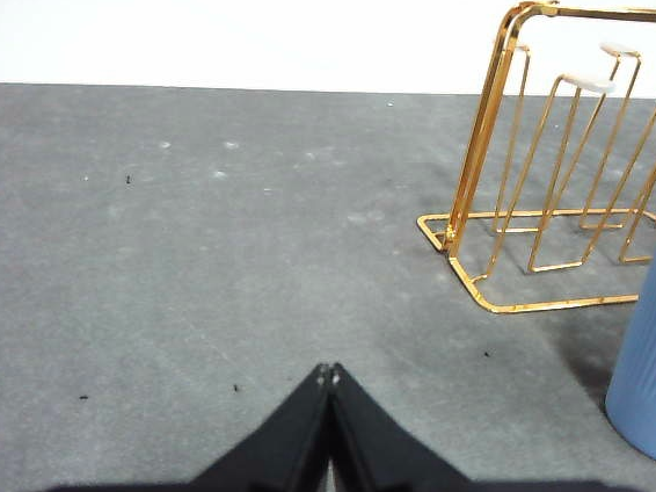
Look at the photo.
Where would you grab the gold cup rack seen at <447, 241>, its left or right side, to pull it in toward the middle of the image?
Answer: left
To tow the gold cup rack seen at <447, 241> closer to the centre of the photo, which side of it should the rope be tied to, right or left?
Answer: left
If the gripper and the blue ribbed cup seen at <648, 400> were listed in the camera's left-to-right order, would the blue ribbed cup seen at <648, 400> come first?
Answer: no
